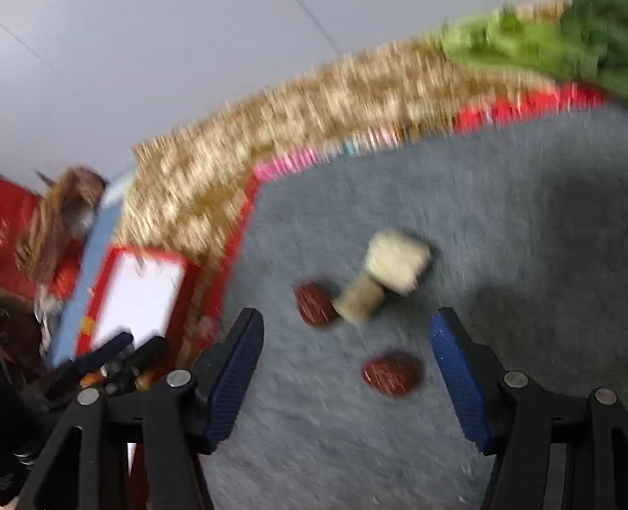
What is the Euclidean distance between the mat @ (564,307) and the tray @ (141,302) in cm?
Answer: 38.7 centimetres.
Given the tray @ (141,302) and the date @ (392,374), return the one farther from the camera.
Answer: The tray.
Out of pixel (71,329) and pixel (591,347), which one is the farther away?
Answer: Pixel (71,329).
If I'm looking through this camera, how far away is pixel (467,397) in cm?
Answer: 7.5 centimetres.
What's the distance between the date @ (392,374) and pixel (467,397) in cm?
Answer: 7.1 centimetres.
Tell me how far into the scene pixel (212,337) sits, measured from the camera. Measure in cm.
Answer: 22.6 centimetres.
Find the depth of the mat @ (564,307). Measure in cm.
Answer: 11.3 centimetres.
